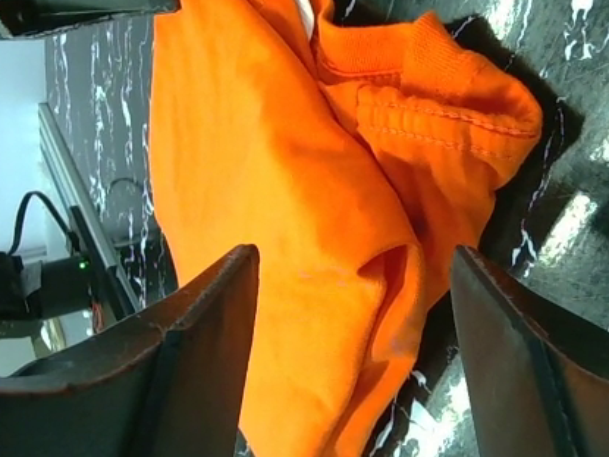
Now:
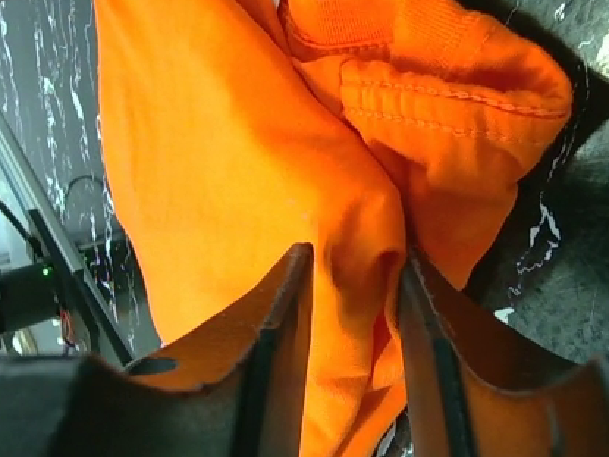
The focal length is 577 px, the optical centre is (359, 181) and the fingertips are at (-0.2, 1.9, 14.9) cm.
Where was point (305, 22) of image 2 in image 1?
[332, 53]
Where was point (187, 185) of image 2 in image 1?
[224, 194]
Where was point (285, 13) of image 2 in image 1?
[316, 45]
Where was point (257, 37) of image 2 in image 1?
[290, 62]
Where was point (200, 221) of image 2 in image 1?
[230, 221]
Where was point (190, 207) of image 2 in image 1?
[223, 209]
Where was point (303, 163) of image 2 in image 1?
[319, 170]
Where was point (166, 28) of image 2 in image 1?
[216, 51]
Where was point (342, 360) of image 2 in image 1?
[343, 338]
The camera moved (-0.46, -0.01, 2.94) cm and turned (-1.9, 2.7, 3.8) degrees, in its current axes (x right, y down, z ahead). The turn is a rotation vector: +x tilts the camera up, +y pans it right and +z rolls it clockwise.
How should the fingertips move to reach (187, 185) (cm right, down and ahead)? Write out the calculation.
In image 1: (224, 194)
Lens distortion: small
With the camera's turn undone = (224, 194) rotated by (1.9, -2.7, -3.8) degrees = (196, 185)
Shift in x = 196 - 187 = 9 px, too small to triangulate
Estimated depth ≈ 21.7 cm
Right of the camera = (x - centre x) × depth / focal length = (187 - 359) × 21.7 / 577 = -6.5 cm
Down from the camera = (y - centre y) × depth / focal length = (185 - 181) × 21.7 / 577 = 0.2 cm
From the fingertips = (right, down, depth) - fingertips = (-6.5, 0.2, 21.7) - (-0.2, 1.9, 14.9) = (-6.3, -1.7, 6.8) cm
Between the fingers? no
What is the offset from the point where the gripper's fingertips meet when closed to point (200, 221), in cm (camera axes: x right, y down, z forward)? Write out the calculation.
In image 1: (230, 221)
Lens distortion: small
With the camera's turn undone = (230, 221) rotated by (1.9, -2.7, -3.8) degrees = (204, 212)
Shift in y = 212 - 221 = -9 px, too small to triangulate
Estimated depth ≈ 21.2 cm
Right of the camera = (x - centre x) × depth / focal length = (200 - 359) × 21.2 / 577 = -5.8 cm
Down from the camera = (y - centre y) × depth / focal length = (221 - 181) × 21.2 / 577 = 1.5 cm
From the fingertips = (right, down, depth) - fingertips = (-5.8, 1.5, 21.2) - (-0.2, 1.9, 14.9) = (-5.6, -0.4, 6.3) cm
Between the fingers? no
